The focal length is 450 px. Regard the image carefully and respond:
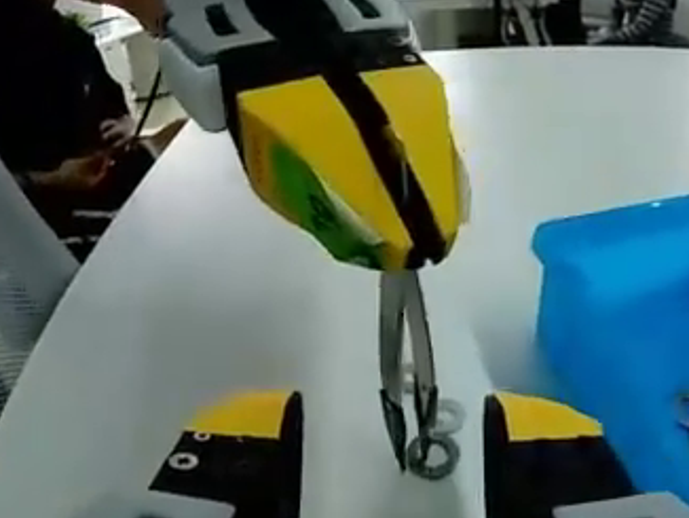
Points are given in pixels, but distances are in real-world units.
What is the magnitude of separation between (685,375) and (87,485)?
25.4 cm

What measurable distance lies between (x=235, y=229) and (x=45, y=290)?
0.484ft

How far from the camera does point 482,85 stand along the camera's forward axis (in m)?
0.495

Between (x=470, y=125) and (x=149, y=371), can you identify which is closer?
(x=149, y=371)

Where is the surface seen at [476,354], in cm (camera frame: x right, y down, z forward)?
(5.6, 4.3, 18.6)

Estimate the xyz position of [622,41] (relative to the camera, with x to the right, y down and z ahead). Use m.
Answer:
(1.243, -0.955, 1.547)

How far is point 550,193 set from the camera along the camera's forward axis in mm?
281

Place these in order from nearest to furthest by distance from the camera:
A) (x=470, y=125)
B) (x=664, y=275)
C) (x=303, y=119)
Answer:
(x=303, y=119)
(x=664, y=275)
(x=470, y=125)

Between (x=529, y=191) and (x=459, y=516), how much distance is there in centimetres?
22.6

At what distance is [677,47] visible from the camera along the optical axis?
147.6 centimetres

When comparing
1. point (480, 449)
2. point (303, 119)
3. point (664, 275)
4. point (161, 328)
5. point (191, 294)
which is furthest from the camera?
point (191, 294)

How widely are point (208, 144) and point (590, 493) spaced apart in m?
0.449

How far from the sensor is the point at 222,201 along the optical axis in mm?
332

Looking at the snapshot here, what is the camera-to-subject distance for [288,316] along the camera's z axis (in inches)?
8.79

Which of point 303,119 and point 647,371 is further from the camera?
point 647,371

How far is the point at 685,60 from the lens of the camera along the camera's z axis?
0.566m

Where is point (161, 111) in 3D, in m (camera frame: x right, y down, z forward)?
(-1.558, -1.174, 3.367)

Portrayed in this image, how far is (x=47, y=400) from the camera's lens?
0.609 ft

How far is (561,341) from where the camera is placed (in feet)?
0.517

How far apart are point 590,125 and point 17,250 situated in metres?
0.489

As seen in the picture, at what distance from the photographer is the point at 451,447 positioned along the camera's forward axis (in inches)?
6.01

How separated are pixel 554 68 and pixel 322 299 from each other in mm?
520

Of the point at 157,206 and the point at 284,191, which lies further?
the point at 157,206
